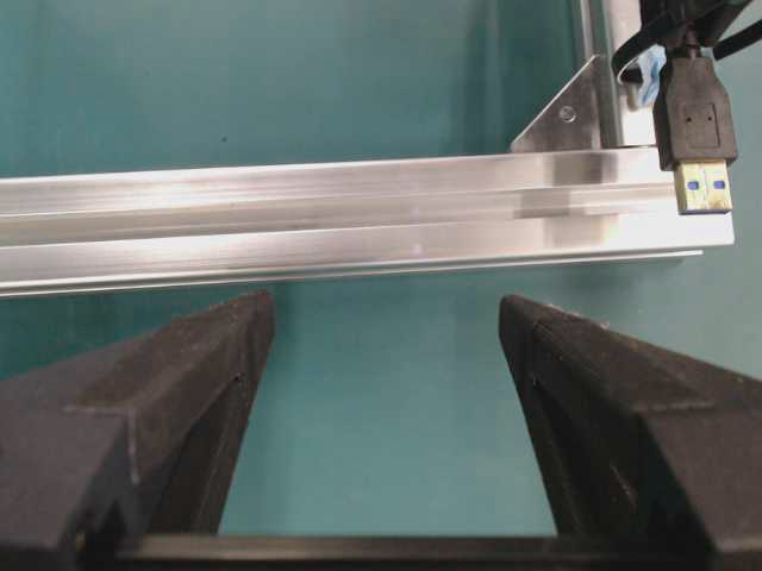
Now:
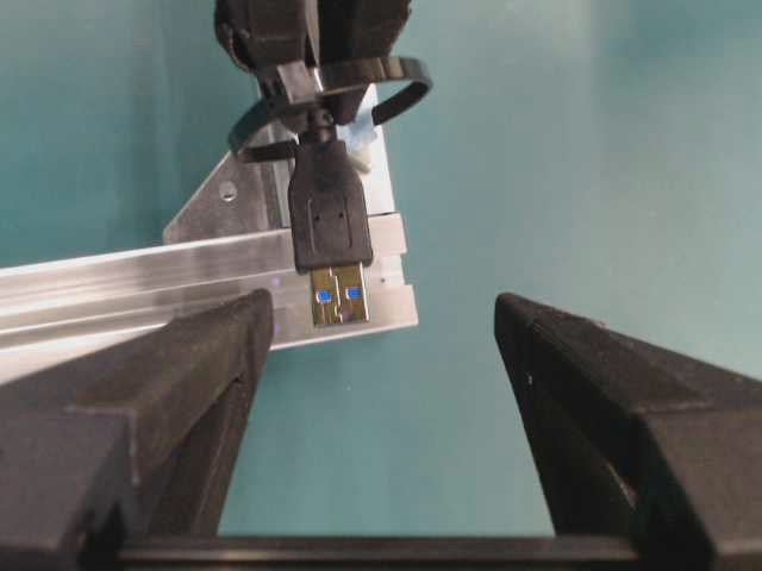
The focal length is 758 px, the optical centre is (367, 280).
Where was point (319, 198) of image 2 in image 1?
[691, 103]
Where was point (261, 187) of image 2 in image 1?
[596, 113]
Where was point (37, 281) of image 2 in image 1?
[412, 173]
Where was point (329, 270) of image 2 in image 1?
[696, 165]
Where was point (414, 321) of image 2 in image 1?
[730, 241]
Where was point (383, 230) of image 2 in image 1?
hidden
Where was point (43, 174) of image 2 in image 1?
[390, 98]
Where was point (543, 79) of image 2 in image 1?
out of view
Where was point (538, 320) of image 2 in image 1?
on the gripper
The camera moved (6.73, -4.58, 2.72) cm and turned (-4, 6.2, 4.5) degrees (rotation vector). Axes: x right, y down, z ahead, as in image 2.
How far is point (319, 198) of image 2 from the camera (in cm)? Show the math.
Same point in image 1: (691, 103)
Lens distortion: small
Without the rotation = (691, 103) rotated by (4, -6.2, -4.5) degrees = (587, 33)
Parallax in x = 587 - 319 = 268 px
Pixels from centre = 587 - 367 = 220 px
Depth = (focal length * move right - pixels from centre * move ahead) / parallax = (758 * 6.73 - 220 * 2.72) / 268 = (5101.34 - 598.4) / 268 = 4502.94 / 268 = 16.8 cm
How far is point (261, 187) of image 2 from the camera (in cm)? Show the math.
Same point in image 1: (596, 113)
Lens distortion: small
Without the rotation = (596, 113) rotated by (4, -6.2, -4.5) degrees = (497, 47)
Parallax in x = 497 - 261 = 236 px
Pixels from centre = 497 - 367 = 130 px
Depth = (focal length * move right - pixels from centre * move ahead) / parallax = (758 * 6.73 - 130 * 2.72) / 236 = (5101.34 - 353.6) / 236 = 4747.74 / 236 = 20.1 cm
